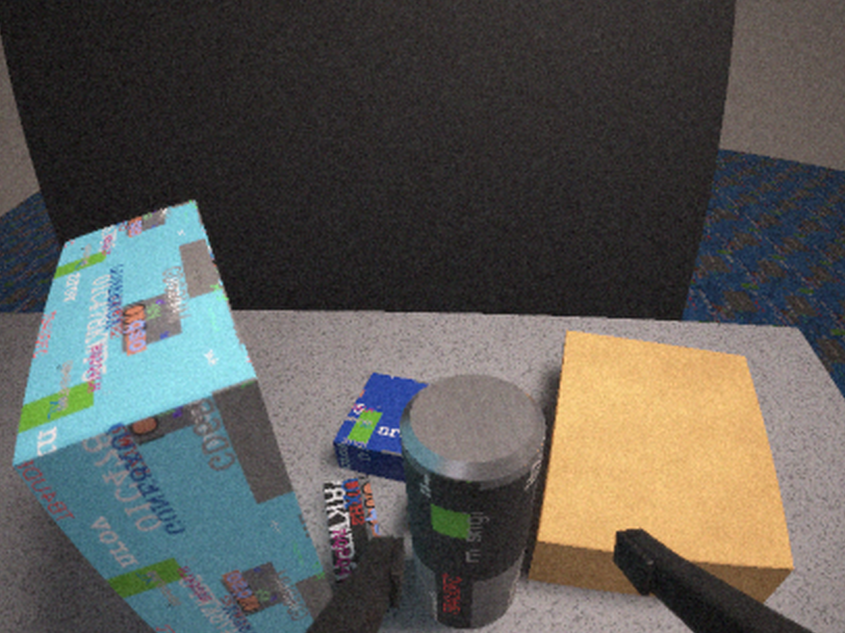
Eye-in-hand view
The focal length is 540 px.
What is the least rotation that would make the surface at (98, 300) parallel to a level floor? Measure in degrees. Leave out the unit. 0
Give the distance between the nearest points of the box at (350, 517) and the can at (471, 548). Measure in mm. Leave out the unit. 16
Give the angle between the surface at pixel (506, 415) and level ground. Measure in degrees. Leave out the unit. 0
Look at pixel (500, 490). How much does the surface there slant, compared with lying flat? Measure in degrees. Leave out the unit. 90
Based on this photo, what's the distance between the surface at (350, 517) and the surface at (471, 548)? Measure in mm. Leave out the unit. 123
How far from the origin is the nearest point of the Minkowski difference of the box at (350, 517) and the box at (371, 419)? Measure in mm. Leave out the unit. 6
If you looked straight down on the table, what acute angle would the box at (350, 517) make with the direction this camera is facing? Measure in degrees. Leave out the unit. 11
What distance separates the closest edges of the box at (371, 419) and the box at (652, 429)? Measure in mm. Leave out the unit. 83
